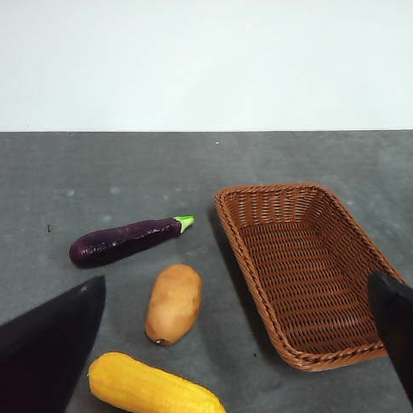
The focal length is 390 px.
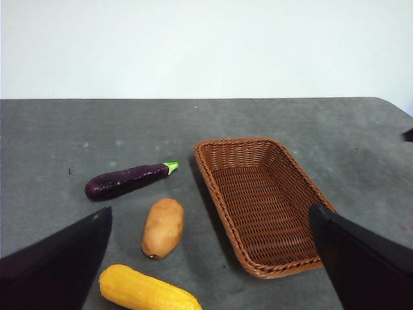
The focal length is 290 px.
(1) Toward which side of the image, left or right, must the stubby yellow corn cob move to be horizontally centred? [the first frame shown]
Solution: right
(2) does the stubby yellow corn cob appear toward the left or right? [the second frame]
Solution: left
